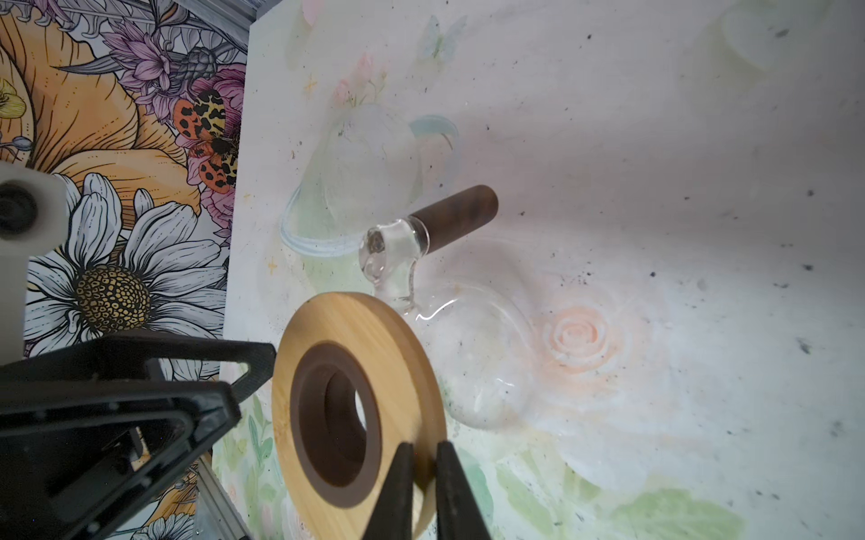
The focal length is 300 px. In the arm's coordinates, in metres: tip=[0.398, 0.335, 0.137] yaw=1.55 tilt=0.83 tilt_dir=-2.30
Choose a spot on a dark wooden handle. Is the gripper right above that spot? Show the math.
Dark wooden handle: at (466, 210)
Going straight down, the gripper lands at: (546, 377)
Gap right in the image ≈ -0.022 m
Gap up in the image ≈ 0.091 m
Image right, in the arm's axes = (cos(yaw), sin(yaw)) = (cos(1.55), sin(1.55)) = (0.021, 1.000)
Image up, in the arm's axes = (-sin(yaw), cos(yaw)) = (-1.000, 0.021)
Move = gap right · image right + gap up · image up = -0.022 · (0.021, 1.000) + 0.091 · (-1.000, 0.021) = (-0.091, -0.020) m
Target = tip + move = (0.398, 0.335) + (-0.091, -0.020) = (0.307, 0.315) m
Length of the move = √((-0.091)² + (-0.020)²) = 0.093 m
Lined up (within 0.02 m)? 0.093 ≥ 0.02, so no
